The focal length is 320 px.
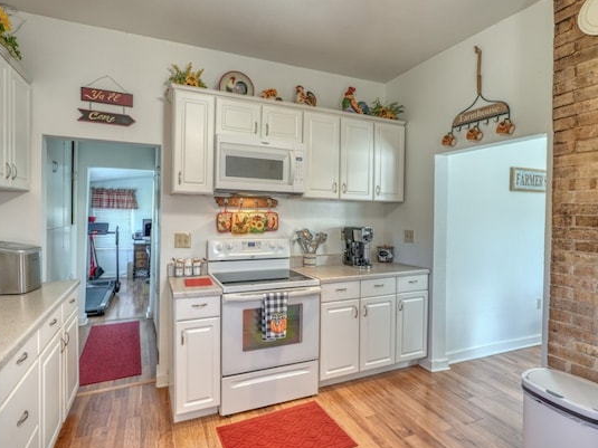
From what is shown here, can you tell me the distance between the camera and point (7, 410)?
3.81ft

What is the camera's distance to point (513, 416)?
245cm

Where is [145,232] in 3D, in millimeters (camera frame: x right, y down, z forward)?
(-3381, 197, 6768)

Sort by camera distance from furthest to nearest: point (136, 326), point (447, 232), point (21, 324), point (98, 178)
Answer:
point (98, 178) → point (136, 326) → point (447, 232) → point (21, 324)

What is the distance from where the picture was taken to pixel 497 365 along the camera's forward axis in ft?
10.7

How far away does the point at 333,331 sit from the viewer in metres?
2.64

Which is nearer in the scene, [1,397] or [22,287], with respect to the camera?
[1,397]

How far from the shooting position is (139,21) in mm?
2298

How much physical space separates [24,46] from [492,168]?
4.25 m

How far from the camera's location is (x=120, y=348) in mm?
3200

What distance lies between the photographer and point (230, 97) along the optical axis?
2508mm

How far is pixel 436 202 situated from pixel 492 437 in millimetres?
1797

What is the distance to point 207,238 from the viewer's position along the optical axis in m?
2.73

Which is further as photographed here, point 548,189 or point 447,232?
point 447,232

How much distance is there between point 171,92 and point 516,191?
3637mm

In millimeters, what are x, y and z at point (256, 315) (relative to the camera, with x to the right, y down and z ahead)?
(-316, 664, 2305)

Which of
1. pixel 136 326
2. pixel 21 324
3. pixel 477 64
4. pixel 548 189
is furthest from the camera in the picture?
pixel 136 326

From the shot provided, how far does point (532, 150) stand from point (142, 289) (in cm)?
617

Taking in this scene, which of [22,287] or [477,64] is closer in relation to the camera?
[22,287]

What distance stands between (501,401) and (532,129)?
2.06 m

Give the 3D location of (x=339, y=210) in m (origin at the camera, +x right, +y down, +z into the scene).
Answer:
(0.41, -0.14, 3.36)

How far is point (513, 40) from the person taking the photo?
2429 mm

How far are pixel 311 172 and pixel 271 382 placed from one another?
5.70 feet
